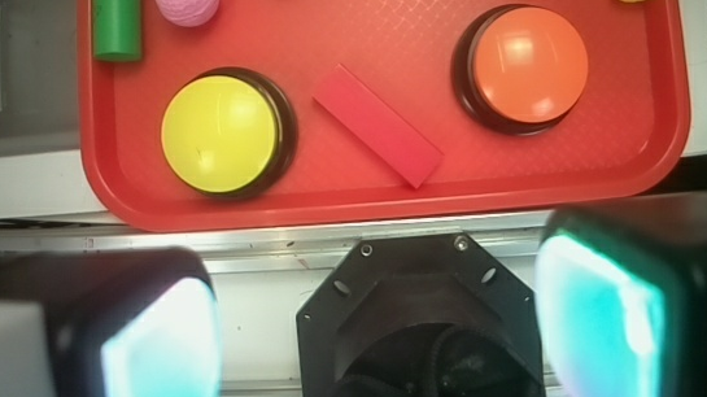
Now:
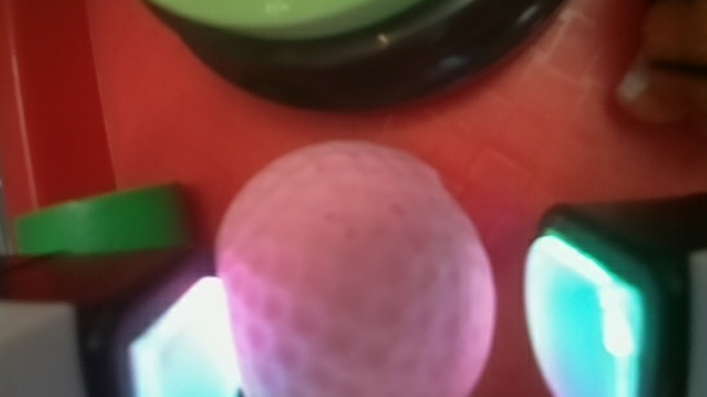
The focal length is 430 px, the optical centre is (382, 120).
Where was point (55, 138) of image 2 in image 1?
out of view
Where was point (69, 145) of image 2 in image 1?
out of view
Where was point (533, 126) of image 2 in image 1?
out of view
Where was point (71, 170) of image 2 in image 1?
out of view
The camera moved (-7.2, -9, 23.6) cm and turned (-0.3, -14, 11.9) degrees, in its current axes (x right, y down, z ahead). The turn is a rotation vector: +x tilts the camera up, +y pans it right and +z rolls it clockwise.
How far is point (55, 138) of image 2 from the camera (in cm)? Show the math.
In image 1: out of view, so can't triangulate
Estimated depth ≈ 8.7 cm
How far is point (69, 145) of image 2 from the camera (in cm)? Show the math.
In image 1: out of view, so can't triangulate
Estimated depth ≈ 8.8 cm
